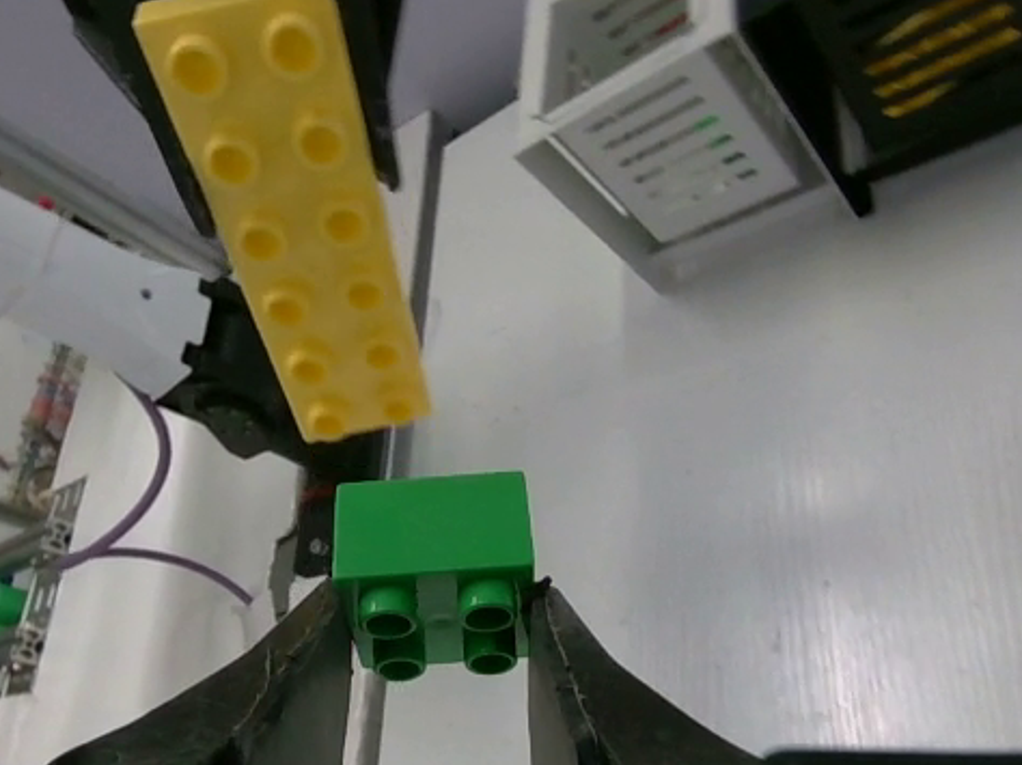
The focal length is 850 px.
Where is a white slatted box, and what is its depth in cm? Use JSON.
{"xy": [656, 126], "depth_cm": 37.1}
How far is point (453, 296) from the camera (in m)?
0.602
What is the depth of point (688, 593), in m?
0.395
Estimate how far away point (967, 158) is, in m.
0.376
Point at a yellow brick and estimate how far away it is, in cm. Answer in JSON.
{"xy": [249, 59], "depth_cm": 13.4}
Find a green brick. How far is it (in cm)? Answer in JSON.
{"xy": [436, 550], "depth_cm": 13.4}
